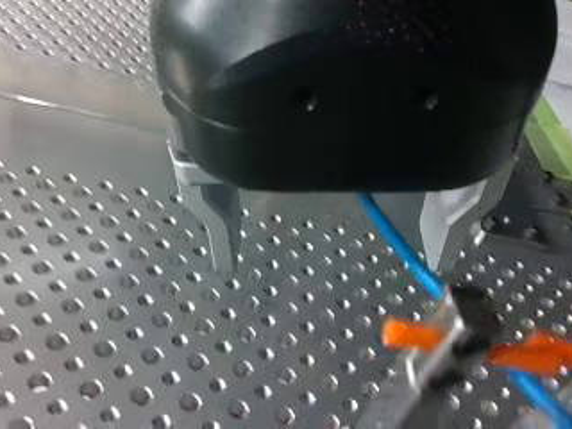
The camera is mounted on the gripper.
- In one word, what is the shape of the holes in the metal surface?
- Round
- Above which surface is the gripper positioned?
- The gripper is positioned above a metal surface covered in small holes.
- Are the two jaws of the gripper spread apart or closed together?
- Spread apart
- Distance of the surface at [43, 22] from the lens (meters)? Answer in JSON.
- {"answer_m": 0.449}
